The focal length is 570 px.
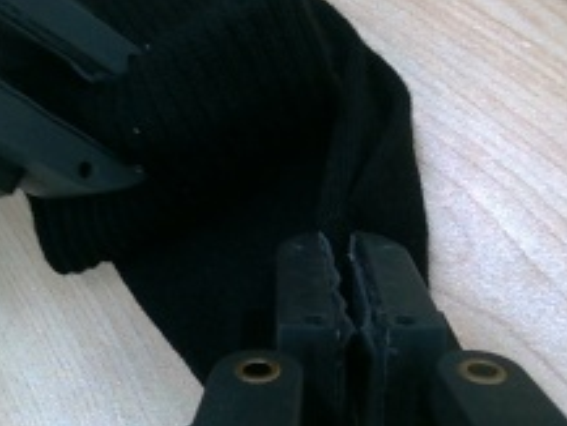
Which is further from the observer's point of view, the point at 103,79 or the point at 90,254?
the point at 90,254

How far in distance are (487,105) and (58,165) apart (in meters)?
0.091

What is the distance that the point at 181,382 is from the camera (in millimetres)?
130

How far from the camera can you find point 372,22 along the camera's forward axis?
0.471 ft

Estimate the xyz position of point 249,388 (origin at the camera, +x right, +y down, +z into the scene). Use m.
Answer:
(-0.004, 0.019, 0.060)

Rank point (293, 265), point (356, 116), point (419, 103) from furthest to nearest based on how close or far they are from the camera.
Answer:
1. point (419, 103)
2. point (356, 116)
3. point (293, 265)

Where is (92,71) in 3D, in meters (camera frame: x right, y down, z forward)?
(-0.034, -0.025, 0.102)

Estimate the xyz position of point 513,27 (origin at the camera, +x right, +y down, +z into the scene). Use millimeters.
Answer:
(53, -43, 132)

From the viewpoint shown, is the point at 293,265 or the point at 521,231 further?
the point at 521,231

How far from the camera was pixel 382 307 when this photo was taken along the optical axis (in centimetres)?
6.9

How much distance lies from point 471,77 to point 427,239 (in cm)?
4.0

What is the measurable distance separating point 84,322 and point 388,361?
101 millimetres

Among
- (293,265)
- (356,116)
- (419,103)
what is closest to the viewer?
(293,265)

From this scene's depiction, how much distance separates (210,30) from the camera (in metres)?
0.106

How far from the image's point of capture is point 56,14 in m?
0.097

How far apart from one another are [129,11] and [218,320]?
0.085m

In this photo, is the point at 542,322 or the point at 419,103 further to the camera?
the point at 419,103

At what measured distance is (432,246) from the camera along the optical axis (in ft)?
0.405

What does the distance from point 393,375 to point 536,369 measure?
0.196ft

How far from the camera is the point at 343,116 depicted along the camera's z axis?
0.107 m

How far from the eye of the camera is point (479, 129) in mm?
128

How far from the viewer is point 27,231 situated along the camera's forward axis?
0.157 metres
